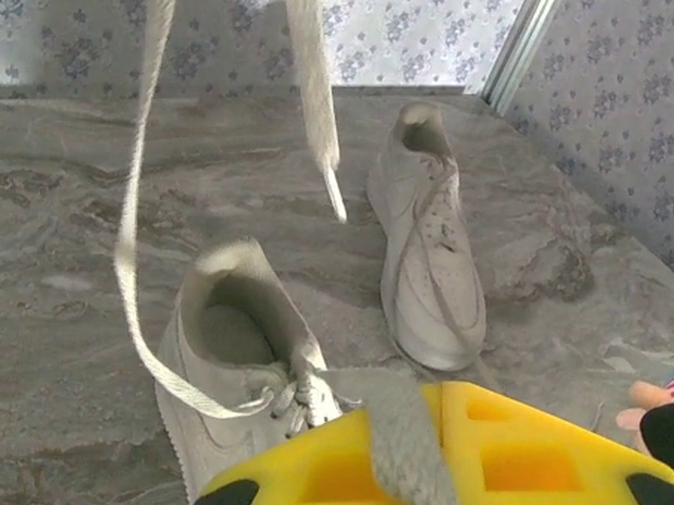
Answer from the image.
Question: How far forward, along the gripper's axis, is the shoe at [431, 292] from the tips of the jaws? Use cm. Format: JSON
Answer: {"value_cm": 34.1}

